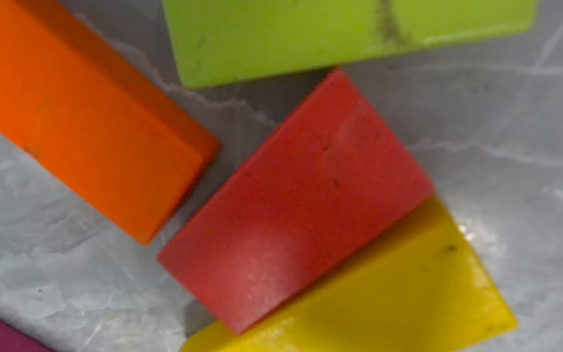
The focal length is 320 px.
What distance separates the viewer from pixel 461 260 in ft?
0.213

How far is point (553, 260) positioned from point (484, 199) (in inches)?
0.93

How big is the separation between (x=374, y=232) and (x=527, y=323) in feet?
0.189

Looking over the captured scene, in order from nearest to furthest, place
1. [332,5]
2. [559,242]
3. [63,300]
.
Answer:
1. [332,5]
2. [559,242]
3. [63,300]

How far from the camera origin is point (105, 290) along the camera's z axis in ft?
0.338

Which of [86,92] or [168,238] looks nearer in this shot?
[86,92]

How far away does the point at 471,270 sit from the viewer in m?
0.065

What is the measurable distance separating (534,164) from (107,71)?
0.096 m

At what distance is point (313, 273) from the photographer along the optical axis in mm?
71

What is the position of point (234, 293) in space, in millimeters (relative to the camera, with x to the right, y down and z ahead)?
(-12, 27, 76)

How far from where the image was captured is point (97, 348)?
0.373ft

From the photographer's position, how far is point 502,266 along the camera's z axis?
84mm

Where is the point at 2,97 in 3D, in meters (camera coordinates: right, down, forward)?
(-0.066, -0.017, 0.070)

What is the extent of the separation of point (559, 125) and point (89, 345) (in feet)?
0.516

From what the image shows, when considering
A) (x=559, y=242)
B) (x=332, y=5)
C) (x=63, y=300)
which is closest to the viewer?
(x=332, y=5)

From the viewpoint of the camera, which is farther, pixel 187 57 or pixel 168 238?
pixel 168 238

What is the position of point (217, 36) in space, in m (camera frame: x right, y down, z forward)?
(-0.013, -0.025, 0.062)

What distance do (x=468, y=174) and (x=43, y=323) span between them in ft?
0.498

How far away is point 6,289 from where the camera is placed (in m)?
0.110

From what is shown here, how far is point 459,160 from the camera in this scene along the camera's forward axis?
0.078 meters

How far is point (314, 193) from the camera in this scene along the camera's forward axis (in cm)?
6.6

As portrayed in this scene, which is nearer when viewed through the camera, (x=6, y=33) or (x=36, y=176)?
(x=6, y=33)
